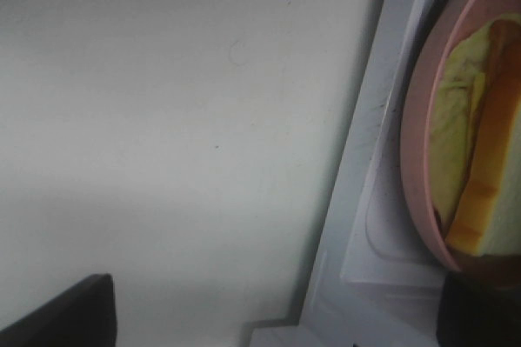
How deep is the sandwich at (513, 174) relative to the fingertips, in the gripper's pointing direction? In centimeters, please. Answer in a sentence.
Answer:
Along the tool axis, the sandwich at (513, 174) sits beyond the tool tip by 14.2 cm.
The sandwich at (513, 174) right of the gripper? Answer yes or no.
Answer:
Yes
